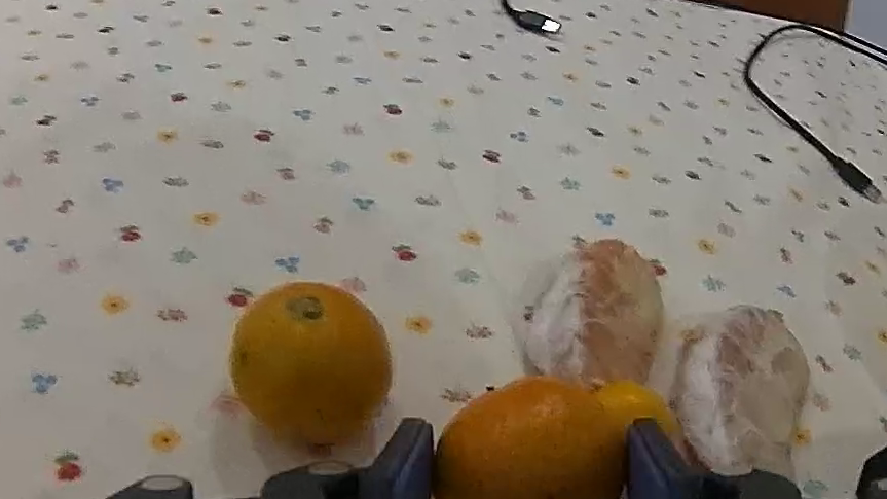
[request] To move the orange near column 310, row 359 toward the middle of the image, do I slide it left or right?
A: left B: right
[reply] B: right
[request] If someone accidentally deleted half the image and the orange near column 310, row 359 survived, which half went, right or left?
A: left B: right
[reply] B: right
